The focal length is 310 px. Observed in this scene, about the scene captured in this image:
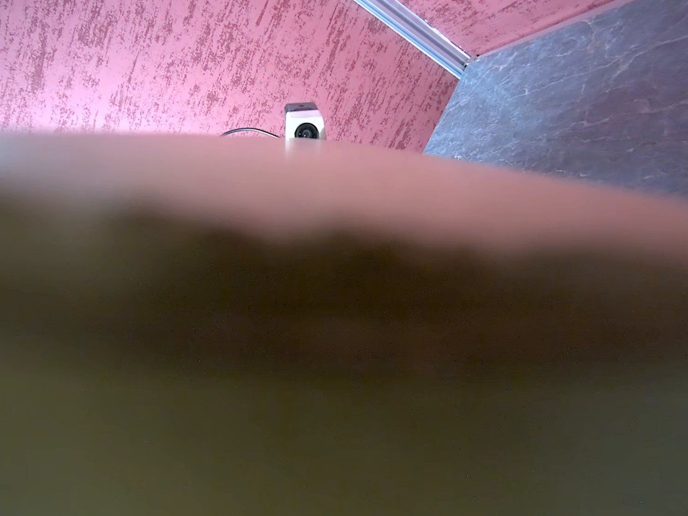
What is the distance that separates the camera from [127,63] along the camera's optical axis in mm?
610

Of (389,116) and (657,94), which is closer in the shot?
(657,94)

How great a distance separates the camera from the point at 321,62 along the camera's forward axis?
2.257 feet

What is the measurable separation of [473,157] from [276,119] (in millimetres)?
435

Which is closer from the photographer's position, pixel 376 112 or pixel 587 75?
pixel 587 75

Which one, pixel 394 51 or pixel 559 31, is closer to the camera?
pixel 559 31

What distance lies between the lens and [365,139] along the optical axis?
76.3 centimetres

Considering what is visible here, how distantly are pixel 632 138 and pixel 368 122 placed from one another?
0.526 metres

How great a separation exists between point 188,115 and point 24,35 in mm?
313

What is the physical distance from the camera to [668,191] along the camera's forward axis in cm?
28.2

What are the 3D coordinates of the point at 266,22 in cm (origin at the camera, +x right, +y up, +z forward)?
(-16.7, 47.2, 64.1)

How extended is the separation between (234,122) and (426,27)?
475 mm

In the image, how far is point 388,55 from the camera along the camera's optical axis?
714mm

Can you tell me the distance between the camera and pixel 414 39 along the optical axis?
2.306 ft

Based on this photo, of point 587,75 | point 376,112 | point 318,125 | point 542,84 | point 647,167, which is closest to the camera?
point 318,125

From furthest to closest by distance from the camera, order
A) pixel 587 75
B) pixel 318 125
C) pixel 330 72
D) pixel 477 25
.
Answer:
pixel 330 72 → pixel 477 25 → pixel 587 75 → pixel 318 125

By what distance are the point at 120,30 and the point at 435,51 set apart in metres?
0.675

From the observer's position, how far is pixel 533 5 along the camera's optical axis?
1.637 feet

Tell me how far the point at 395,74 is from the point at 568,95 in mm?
418

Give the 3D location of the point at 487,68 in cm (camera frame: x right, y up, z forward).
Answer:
(28.2, 35.2, 61.5)

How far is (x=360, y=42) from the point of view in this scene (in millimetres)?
693

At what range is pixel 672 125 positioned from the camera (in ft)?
0.973

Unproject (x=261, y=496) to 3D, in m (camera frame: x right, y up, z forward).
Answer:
(-0.018, -0.048, 0.067)
